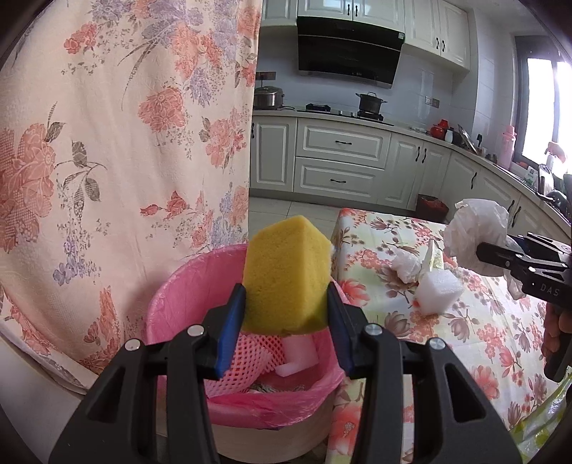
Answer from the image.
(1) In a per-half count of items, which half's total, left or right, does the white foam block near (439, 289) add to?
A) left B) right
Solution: B
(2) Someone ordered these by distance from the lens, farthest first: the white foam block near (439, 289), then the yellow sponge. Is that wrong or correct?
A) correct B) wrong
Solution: A
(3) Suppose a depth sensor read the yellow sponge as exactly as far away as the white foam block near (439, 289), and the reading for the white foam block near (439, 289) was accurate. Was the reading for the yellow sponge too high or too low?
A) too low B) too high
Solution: B
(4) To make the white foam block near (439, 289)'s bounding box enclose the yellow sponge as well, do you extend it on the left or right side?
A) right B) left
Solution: B
